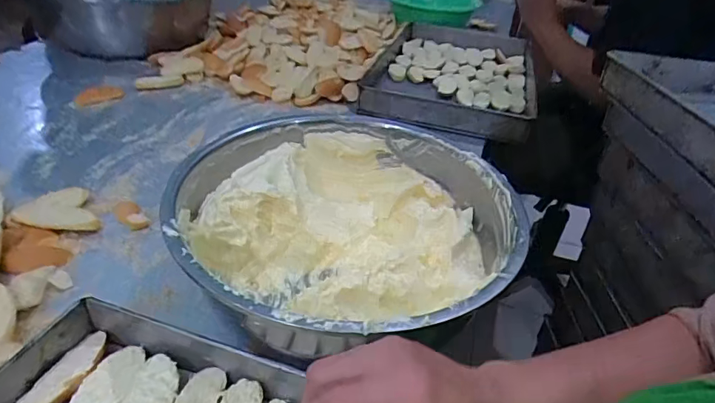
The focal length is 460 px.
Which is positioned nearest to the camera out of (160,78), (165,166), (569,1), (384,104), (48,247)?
(48,247)

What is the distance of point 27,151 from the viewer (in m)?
0.764

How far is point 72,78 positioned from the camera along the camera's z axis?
39.97 inches

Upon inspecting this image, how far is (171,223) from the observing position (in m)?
0.433

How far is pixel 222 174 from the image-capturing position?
22.75 inches

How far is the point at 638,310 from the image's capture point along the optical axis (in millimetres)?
608

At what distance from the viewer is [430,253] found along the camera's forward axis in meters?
0.576

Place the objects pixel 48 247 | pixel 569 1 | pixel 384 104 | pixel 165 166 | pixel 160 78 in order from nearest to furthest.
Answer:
pixel 48 247 → pixel 165 166 → pixel 384 104 → pixel 160 78 → pixel 569 1

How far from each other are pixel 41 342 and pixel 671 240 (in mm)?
665

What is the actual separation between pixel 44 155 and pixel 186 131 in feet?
0.740

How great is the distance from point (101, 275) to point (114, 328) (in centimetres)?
11.7

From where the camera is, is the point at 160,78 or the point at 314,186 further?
the point at 160,78

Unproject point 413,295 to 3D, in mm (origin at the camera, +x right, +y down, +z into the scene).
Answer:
(61, 103, 508)

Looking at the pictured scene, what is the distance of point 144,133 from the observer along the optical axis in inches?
33.64

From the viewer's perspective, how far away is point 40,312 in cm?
50.4

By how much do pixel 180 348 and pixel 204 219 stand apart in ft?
0.454

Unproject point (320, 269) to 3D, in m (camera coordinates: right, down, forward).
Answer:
(-0.048, 0.086, 0.590)

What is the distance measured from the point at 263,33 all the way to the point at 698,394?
1281 millimetres

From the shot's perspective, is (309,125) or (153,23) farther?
(153,23)

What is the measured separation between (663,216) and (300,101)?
713 mm

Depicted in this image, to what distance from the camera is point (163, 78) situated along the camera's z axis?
103.9cm

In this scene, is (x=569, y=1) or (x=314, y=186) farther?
(x=569, y=1)

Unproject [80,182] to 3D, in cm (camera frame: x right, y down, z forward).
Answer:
(-42.9, -2.9, 71.8)
